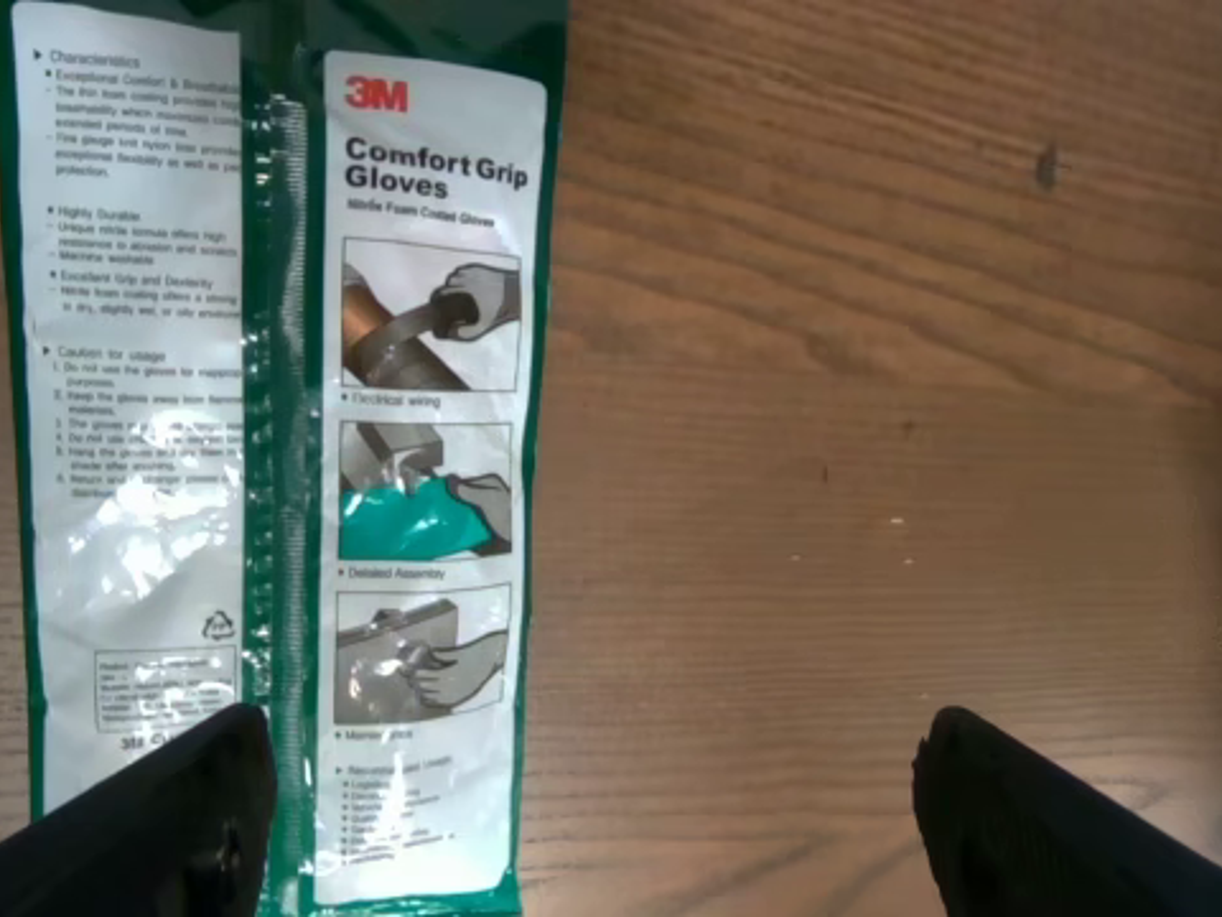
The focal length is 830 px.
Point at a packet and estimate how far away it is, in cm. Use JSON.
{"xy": [281, 156], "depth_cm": 20.6}
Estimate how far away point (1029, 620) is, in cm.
34.1
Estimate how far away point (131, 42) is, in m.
0.20
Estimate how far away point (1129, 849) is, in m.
0.06
